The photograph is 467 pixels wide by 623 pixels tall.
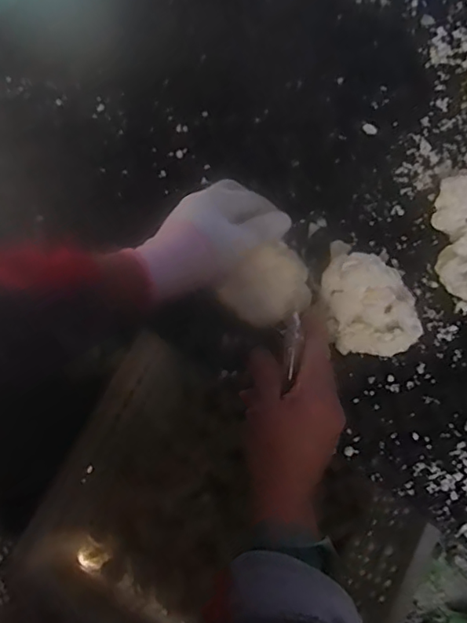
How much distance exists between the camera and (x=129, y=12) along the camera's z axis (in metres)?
0.647

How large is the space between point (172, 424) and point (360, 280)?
43.4 cm

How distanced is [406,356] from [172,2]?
1.599 feet

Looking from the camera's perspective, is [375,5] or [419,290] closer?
[419,290]

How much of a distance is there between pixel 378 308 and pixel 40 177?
1.216 feet

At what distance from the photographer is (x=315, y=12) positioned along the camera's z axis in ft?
2.101

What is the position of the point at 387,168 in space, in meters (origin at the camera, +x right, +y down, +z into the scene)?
(0.154, -0.143, 0.567)

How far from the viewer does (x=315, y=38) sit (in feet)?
2.056

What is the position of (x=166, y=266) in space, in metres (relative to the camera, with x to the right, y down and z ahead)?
(-0.052, -0.034, 0.423)

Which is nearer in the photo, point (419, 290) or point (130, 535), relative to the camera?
point (419, 290)

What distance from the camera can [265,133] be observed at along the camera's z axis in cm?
58.7

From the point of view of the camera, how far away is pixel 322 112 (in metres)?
0.590

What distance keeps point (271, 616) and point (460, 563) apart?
0.601 metres

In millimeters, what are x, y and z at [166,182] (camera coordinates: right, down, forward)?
(-71, -133, 573)

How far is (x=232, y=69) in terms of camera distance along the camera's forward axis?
1.998 ft

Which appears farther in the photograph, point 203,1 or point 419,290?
point 203,1

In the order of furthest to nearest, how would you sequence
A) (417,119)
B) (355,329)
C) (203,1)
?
(203,1), (417,119), (355,329)

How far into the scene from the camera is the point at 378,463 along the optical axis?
1.577 feet

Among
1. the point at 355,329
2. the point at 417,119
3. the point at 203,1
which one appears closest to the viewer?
the point at 355,329

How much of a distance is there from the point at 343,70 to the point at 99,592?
2.149 ft

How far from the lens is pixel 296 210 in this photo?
1.818 feet

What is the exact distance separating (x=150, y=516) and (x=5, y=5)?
659 mm

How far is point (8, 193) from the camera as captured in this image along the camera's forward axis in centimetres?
57.0
